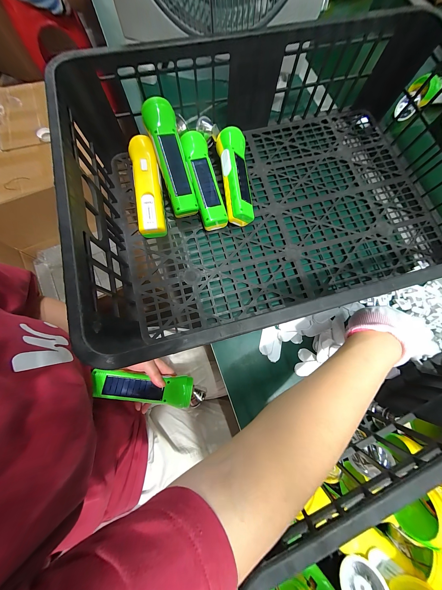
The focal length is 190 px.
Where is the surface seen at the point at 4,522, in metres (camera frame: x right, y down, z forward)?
(-0.142, 0.149, 0.124)

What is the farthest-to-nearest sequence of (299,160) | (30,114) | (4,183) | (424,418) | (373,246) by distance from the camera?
1. (30,114)
2. (4,183)
3. (299,160)
4. (373,246)
5. (424,418)

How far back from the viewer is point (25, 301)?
0.933ft

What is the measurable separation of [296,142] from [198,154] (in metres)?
0.222

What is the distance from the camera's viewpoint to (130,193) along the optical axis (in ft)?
1.144

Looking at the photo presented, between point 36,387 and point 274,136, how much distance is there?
56.0 centimetres

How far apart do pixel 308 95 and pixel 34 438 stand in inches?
26.79

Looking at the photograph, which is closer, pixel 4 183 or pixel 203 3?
pixel 203 3

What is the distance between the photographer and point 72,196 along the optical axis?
0.204 metres

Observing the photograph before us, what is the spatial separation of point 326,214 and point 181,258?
286mm

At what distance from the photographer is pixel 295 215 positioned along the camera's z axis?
1.168 feet

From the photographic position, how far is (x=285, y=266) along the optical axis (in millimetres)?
329

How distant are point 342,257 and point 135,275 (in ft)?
1.189

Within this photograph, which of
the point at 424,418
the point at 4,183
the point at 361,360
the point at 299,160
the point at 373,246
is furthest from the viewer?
the point at 4,183

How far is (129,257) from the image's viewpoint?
321 millimetres

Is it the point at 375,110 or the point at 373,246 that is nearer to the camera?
the point at 373,246

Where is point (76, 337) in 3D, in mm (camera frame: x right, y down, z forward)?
(-127, 37, 165)

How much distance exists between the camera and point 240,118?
0.397 metres

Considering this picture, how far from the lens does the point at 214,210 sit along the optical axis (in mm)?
312

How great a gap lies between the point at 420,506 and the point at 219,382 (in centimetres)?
29.9

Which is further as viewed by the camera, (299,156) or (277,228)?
(299,156)

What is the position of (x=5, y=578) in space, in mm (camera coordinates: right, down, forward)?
(-130, 171, 114)

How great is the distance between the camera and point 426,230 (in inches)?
14.02
